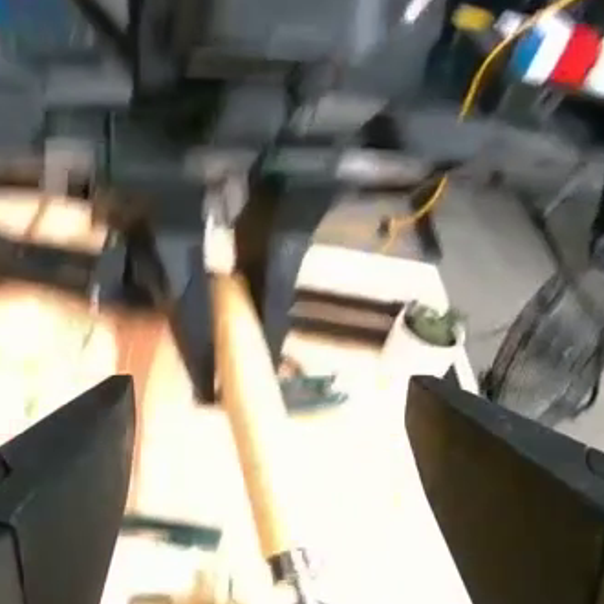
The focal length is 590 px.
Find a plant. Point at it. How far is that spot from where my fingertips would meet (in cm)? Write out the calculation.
Where the fingertips would meet: at (283, 395), depth ≈ 10.9 cm
Plant: at (436, 324), depth ≈ 65.5 cm
Ahead = object depth - fingertip depth = 65.5 - 10.9 = 54.6 cm
Right of the fingertips ≈ 22.2 cm
Down from the fingertips ≈ 1.6 cm
Total distance = √(ahead² + right² + down²) = √(54.6² + 22.2² + 1.6²) = 59.0 cm
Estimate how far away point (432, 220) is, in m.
2.700
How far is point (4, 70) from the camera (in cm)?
94.2
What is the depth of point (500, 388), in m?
1.642
